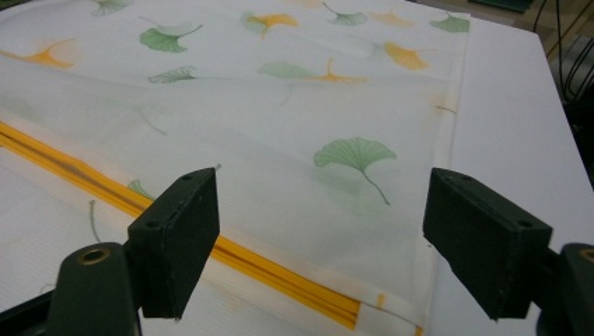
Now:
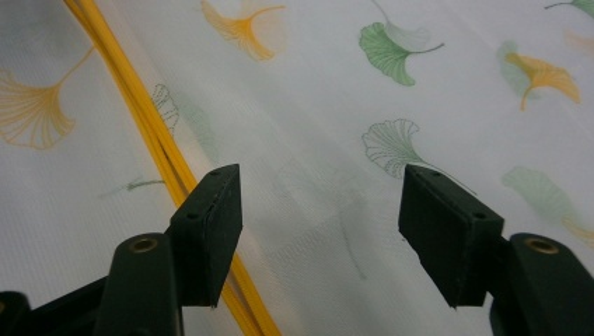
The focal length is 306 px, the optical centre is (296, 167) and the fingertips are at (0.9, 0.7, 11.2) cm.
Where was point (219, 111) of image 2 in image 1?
[37, 101]
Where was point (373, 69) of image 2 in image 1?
[154, 51]
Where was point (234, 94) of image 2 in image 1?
[48, 90]
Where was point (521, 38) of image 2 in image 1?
[254, 8]
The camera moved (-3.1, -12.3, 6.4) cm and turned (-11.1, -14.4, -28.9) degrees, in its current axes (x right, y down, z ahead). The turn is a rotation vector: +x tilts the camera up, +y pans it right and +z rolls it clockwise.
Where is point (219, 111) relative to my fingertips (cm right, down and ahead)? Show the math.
In image 1: (37, 101)
Lens distortion: small
With the camera's turn undone = (37, 101) rotated by (11.1, 14.4, 28.9) degrees = (199, -43)
Shift in y = -43 − 111 = -154 px
Pixels from centre = -43 − 167 = -210 px
Depth = (focal length × move down − pixels from centre × move ahead) / shift = (306 × (-12.3) − (-210) × 6.4) / (-154) = (-3763.8 − (-1344)) / (-154) = -2419.8 / (-154) = 15.7 cm
Right of the camera = (x − centre x) × depth / focal length = (219 − 296) × 15.7 / 306 = -4.0 cm
Down from the camera = (y − centre y) × depth / focal length = (111 − 167) × 15.7 / 306 = -2.9 cm
From the fingertips = (right, down, depth) − fingertips = (-4.0, -2.9, 15.7) − (0.9, 0.7, 11.2) = (-4.9, -3.6, 4.5) cm
Is that point where the fingertips would close? no
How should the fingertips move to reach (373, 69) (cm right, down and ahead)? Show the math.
In image 1: (154, 51)
Lens distortion: small
With the camera's turn undone = (154, 51) rotated by (11.1, 14.4, 28.9) degrees = (316, -52)
Shift in y = -52 − 69 = -121 px
Pixels from centre = -52 − 167 = -219 px
Depth = (focal length × move down − pixels from centre × move ahead) / shift = (306 × (-12.3) − (-219) × 6.4) / (-121) = (-3763.8 − (-1401.6)) / (-121) = -2362.2 / (-121) = 19.5 cm
Right of the camera = (x − centre x) × depth / focal length = (373 − 296) × 19.5 / 306 = 4.9 cm
Down from the camera = (y − centre y) × depth / focal length = (69 − 167) × 19.5 / 306 = -6.2 cm
From the fingertips = (right, down, depth) − fingertips = (4.9, -6.2, 19.5) − (0.9, 0.7, 11.2) = (4.0, -6.9, 8.3) cm
Is that point where the fingertips would close? no
